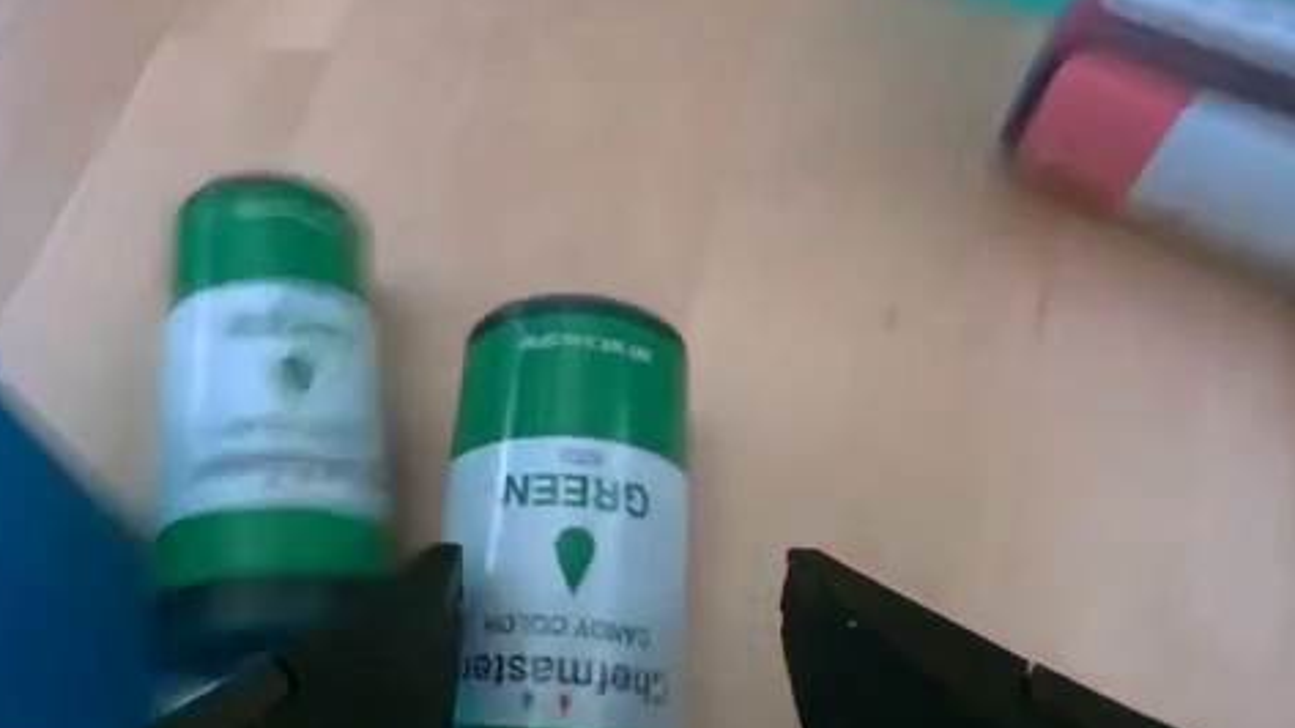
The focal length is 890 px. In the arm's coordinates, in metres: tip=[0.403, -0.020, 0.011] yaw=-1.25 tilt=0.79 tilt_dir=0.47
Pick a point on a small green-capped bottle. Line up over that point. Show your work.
Small green-capped bottle: at (565, 546)
Where the gripper would land: (618, 584)
Offset right in the image ≈ -0.005 m
Offset up in the image ≈ 0.002 m
Image right, in the arm's axes = (cos(yaw), sin(yaw)) = (cos(-1.25), sin(-1.25)) = (0.315, -0.949)
Image up, in the arm's axes = (-sin(yaw), cos(yaw)) = (0.949, 0.315)
Move = offset right * image right + offset up * image up = -0.005 * (0.315, -0.949) + 0.002 * (0.949, 0.315) = (0.000, 0.005) m
New position = tip + move = (0.403, -0.020) + (0.000, 0.005) = (0.403, -0.015) m
Length of the move = sqrt(0.000^2 + 0.005^2) = 0.005 m
Lined up before moving (within 0.02 m)? 0.005 < 0.02, so yes
